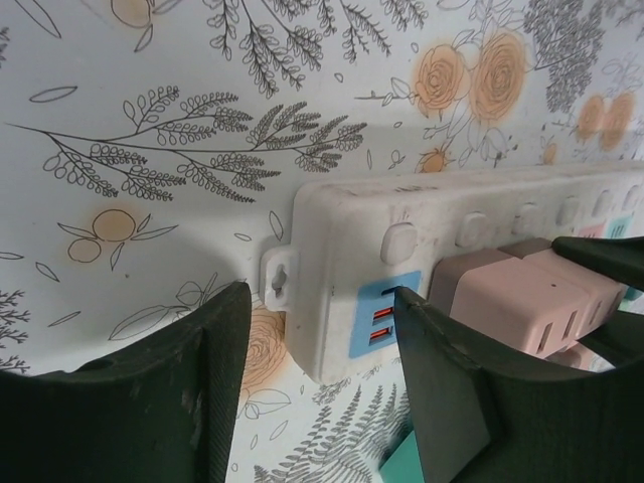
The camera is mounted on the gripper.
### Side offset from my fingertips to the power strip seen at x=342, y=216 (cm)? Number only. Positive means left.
-0.7

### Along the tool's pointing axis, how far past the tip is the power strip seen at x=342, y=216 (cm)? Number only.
0.8

